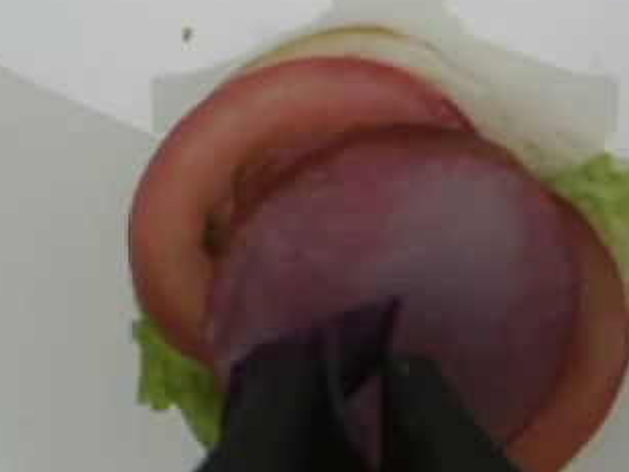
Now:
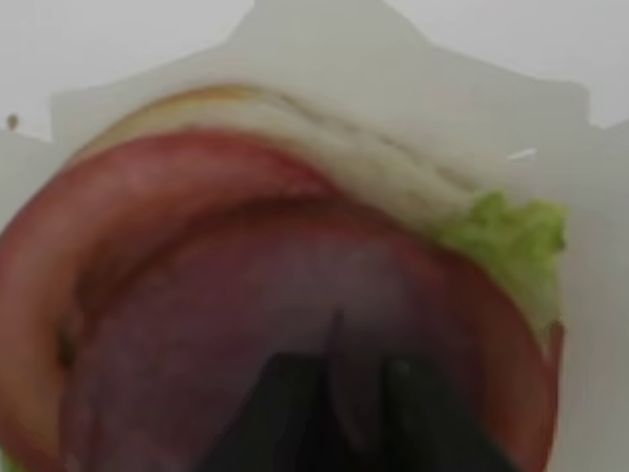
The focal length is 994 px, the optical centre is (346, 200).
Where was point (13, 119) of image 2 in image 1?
[187, 31]
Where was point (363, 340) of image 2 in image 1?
[481, 258]
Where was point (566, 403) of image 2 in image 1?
out of view
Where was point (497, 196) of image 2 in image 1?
[606, 158]
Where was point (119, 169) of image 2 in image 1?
[287, 81]
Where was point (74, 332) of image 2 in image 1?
[223, 219]
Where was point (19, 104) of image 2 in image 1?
[194, 19]
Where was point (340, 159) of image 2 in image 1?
[475, 104]
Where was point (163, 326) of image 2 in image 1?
[313, 217]
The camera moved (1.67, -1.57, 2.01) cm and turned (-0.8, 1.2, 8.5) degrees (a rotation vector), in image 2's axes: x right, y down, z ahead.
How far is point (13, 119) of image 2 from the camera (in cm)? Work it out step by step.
Same point in image 1: (187, 31)
Lens distortion: small
Without the rotation = (187, 31) rotated by (0.8, -1.2, -8.5) degrees = (141, 43)
Parallax in x = 141 − 13 = 128 px
Pixels from centre = 141 − 346 = -205 px
Depth = (focal length × move right − pixels from centre × move ahead) ÷ parallax = (994 × 1.67 − (-205) × 2.01) ÷ 128 = (1659.98 − (-412.05)) ÷ 128 = 2072.03 ÷ 128 = 16.2 cm
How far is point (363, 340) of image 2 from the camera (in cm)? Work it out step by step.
Same point in image 1: (481, 258)
Lens distortion: small
Without the rotation = (481, 258) rotated by (0.8, -1.2, -8.5) degrees = (466, 225)
Parallax in y = 225 − 340 = -115 px
Pixels from centre = 225 − 200 = 25 px
Depth = (focal length × move down − pixels from centre × move ahead) ÷ parallax = (994 × (-1.57) − 25 × 2.01) ÷ (-115) = (-1560.58 − 50.25) ÷ (-115) = -1610.83 ÷ (-115) = 14.0 cm
